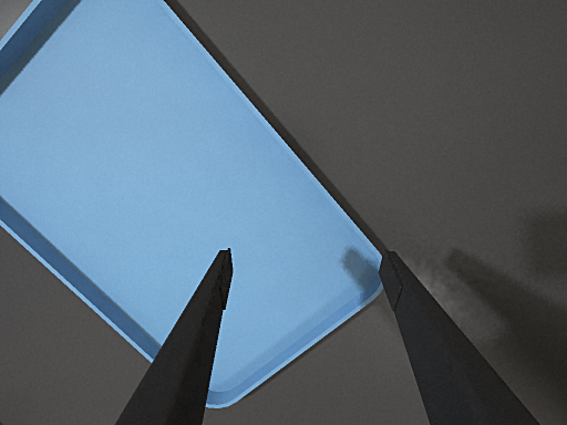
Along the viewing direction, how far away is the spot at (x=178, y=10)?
0.179 meters
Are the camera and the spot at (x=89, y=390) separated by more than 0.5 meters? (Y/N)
N
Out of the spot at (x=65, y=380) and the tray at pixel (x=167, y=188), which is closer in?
the tray at pixel (x=167, y=188)
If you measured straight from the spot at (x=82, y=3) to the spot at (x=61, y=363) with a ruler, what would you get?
0.261 meters
